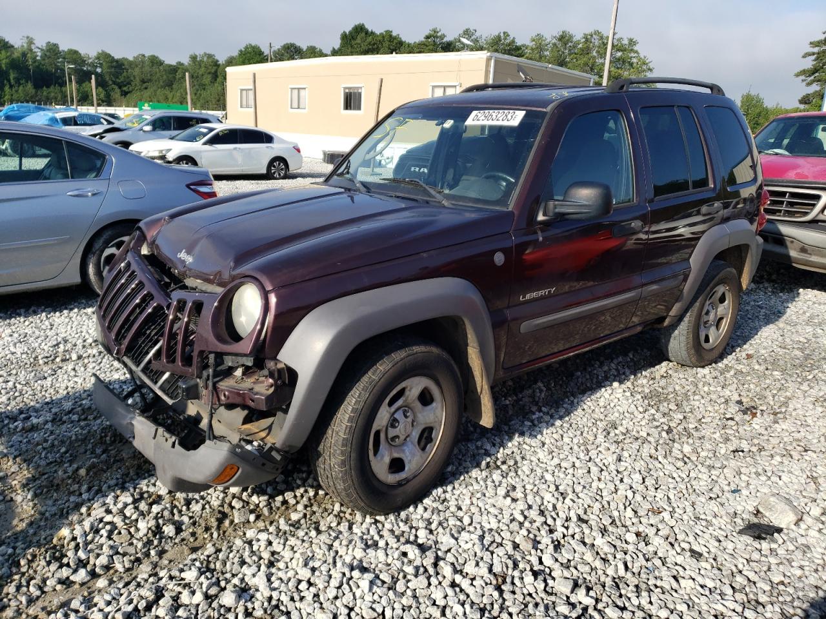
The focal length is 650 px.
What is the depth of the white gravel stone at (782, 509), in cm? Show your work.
Opposite edges: (762, 496), (795, 524)
Real span ≈ 22.2 cm
Apparent span = sqrt((795 - 762)^2 + (524 - 496)^2) = 43 px
Depth = focal length * real span / apparent span = 650 * 22.2 / 43 = 335.6 cm
